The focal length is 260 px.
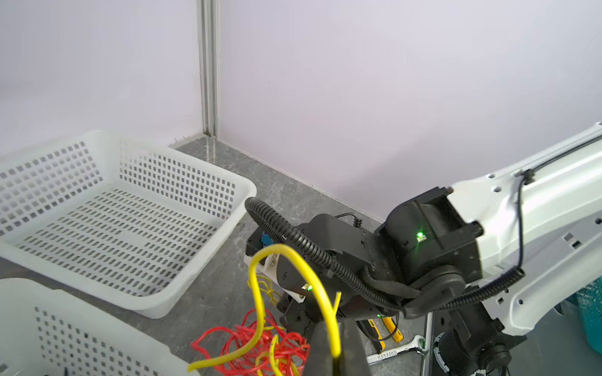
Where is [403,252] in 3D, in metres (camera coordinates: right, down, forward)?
(0.091, 0.053, 0.217)

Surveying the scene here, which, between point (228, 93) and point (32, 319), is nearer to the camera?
point (32, 319)

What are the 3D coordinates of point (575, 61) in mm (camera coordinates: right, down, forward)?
(487, -210, 401)

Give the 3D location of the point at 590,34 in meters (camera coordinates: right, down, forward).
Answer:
(0.488, -0.243, 0.380)

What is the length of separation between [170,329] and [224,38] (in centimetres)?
63.8

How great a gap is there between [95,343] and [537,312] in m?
0.48

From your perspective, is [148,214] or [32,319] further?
[148,214]

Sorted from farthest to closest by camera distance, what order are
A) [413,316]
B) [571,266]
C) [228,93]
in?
[228,93], [571,266], [413,316]

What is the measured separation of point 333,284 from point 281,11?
608mm

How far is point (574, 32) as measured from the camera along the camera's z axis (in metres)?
0.39

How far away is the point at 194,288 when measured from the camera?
17.15 inches

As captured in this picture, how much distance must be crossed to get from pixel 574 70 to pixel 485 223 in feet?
1.53

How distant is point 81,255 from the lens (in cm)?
44.5

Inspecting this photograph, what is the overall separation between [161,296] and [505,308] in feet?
1.34

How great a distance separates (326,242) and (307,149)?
0.55 m

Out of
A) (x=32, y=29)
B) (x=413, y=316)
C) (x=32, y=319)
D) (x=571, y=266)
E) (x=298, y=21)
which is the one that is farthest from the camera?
(x=298, y=21)

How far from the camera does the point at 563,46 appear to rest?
1.315ft

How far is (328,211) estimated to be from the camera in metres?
0.64

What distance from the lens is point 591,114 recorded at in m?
0.42

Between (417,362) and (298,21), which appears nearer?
(417,362)

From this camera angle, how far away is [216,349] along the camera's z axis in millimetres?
371

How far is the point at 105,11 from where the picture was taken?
1.715ft

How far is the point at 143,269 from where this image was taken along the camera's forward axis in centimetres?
44.1
